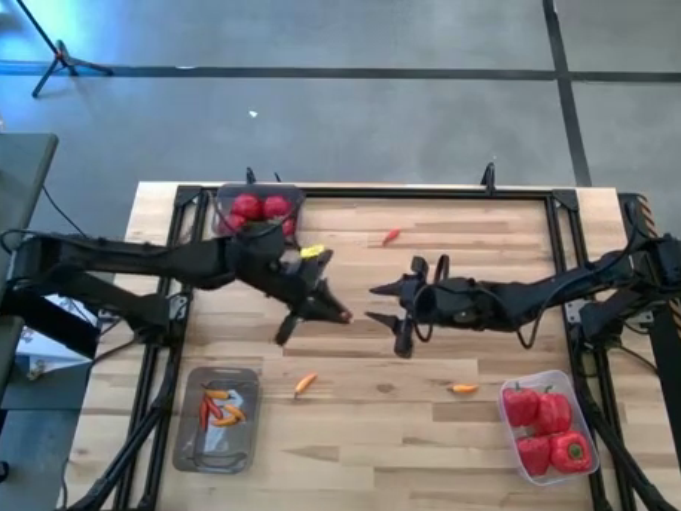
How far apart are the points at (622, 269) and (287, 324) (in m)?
0.499
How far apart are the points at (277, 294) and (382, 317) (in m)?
0.196
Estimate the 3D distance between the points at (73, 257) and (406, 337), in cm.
51.9
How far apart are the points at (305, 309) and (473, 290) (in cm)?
26.9
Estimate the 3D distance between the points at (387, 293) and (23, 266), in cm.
57.5
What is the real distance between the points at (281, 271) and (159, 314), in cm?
30.3
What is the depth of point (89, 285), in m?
0.775
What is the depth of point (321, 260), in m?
0.808
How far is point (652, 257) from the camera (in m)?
0.706
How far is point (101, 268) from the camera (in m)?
0.691
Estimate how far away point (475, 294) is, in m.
0.730
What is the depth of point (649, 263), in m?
0.718
